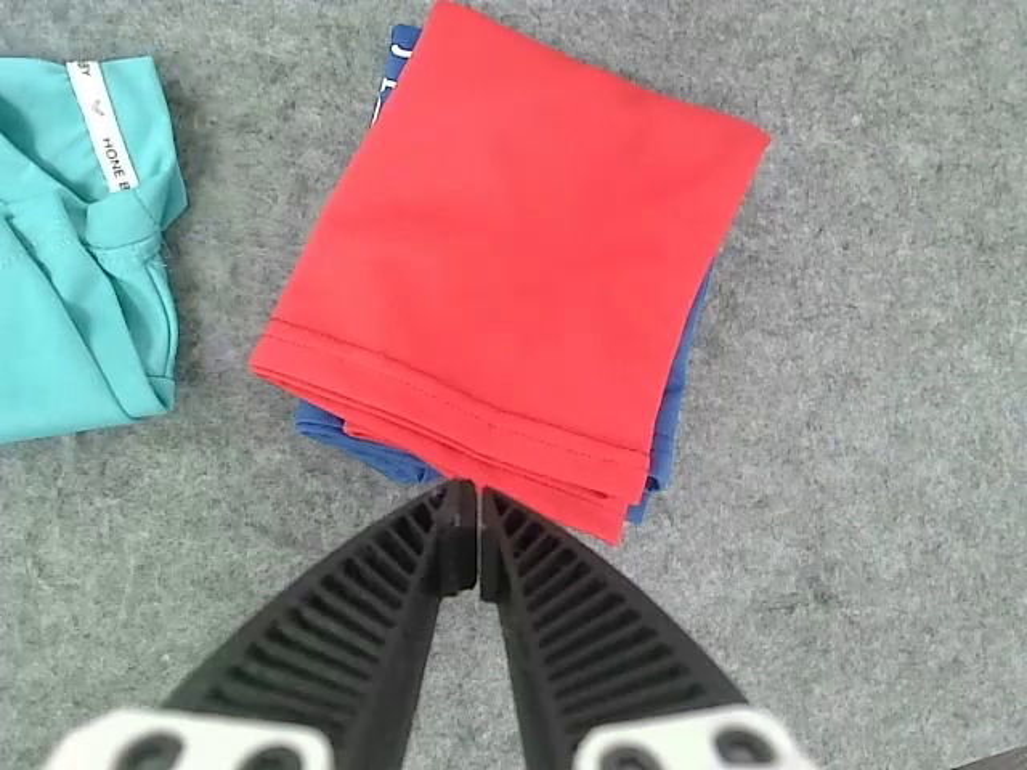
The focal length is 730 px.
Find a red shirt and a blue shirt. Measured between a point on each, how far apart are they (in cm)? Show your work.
Red shirt: pixel (515, 273), depth ≈ 25.1 cm
Blue shirt: pixel (363, 446), depth ≈ 26.3 cm
Gap in the image plane ≈ 8.2 cm
Depth gap = 26.3 − 25.1 = 1.2 cm
Straight-line distance = √(gap in the image plane² + depth gap²) = √(8.2² + 1.2²) = 8.3 cm
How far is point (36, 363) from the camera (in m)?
0.252
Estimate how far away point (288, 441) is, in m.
0.282
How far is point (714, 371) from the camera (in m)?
0.324
